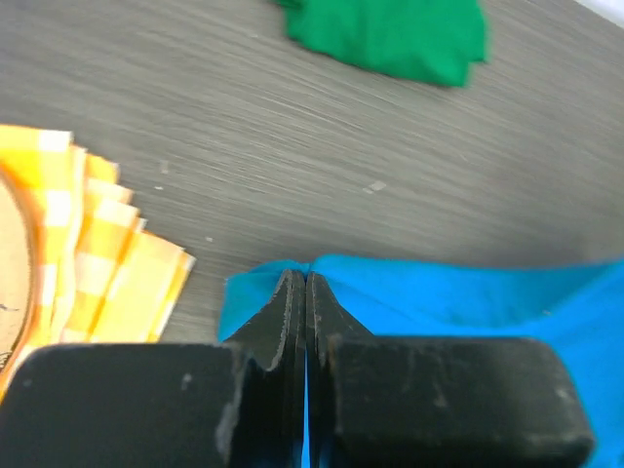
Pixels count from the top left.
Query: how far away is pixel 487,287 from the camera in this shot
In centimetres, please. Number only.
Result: 35.6
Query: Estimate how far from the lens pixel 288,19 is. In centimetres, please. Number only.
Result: 34.3
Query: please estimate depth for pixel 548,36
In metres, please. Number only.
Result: 0.467
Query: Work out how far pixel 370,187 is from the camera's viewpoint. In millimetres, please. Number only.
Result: 361
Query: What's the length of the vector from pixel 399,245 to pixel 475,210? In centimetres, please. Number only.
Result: 10.0
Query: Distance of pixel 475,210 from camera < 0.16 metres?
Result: no
